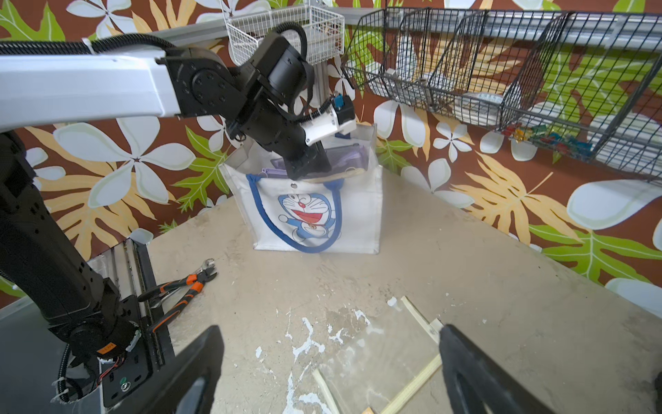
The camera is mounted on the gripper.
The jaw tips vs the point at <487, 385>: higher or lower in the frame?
higher
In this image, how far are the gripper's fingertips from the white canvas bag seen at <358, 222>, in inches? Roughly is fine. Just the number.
16
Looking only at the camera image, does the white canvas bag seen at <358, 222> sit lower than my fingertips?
no
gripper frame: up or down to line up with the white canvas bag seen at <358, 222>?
down
